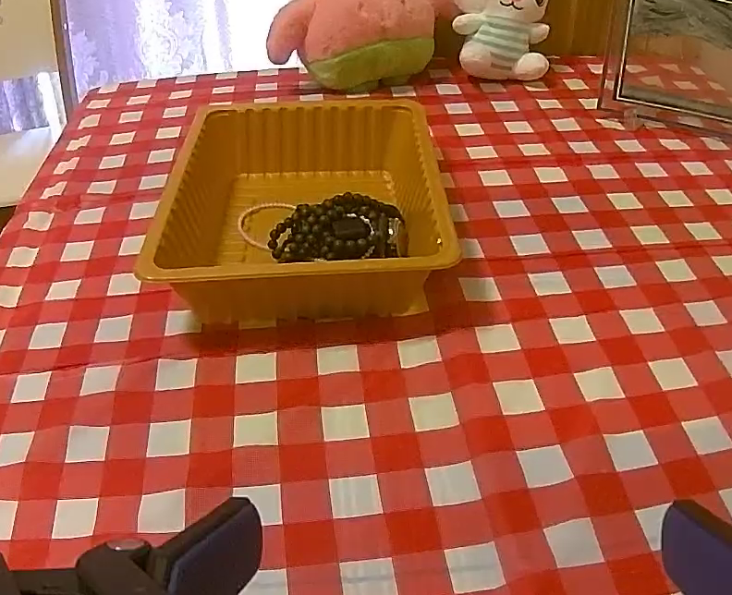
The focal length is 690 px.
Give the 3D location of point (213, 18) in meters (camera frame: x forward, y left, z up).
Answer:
(1.646, 0.408, 0.712)

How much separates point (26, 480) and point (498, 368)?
314mm

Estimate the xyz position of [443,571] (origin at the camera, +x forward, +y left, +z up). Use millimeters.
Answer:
(331, -37, -139)

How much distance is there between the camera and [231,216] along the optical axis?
1.975 ft

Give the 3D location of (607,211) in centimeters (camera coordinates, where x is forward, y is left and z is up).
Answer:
(59.0, -21.5, 8.0)

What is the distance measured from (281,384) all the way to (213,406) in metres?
0.047

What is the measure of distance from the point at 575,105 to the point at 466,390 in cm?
48.2

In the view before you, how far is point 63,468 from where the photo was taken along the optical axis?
1.279 ft

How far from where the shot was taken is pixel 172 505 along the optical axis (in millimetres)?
369

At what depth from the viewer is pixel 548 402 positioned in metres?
0.419

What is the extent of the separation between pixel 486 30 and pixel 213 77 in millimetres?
359

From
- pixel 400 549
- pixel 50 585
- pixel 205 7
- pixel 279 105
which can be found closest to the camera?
pixel 50 585

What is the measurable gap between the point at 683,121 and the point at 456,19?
0.295 meters

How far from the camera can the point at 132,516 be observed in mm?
364

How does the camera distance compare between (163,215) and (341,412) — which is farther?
(163,215)

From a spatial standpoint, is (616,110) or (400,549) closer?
(400,549)

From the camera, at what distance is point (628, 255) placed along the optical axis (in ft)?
1.765

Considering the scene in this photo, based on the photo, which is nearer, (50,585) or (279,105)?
(50,585)

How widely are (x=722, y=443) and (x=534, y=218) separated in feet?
0.885

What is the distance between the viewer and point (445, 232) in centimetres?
46.7

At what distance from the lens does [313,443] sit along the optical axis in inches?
15.91

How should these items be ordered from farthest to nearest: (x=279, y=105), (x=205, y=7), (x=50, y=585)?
(x=205, y=7) → (x=279, y=105) → (x=50, y=585)

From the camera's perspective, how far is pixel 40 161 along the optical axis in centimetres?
151.8
